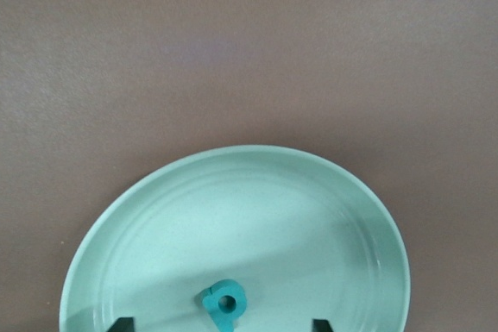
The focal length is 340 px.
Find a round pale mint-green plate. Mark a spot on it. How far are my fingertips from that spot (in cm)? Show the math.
Where the fingertips would meet: pixel (226, 329), depth ≈ 16.4 cm
Round pale mint-green plate: pixel (272, 219), depth ≈ 19.8 cm
Ahead = object depth - fingertip depth = 19.8 - 16.4 = 3.4 cm
Right of the fingertips ≈ 2.5 cm
Down from the fingertips ≈ -5.3 cm
Straight-line distance = √(ahead² + right² + down²) = √(3.4² + 2.5² + (-5.3)²) = 6.8 cm
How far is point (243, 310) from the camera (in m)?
0.201
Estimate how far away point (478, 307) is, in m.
0.250
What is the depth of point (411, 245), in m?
0.227
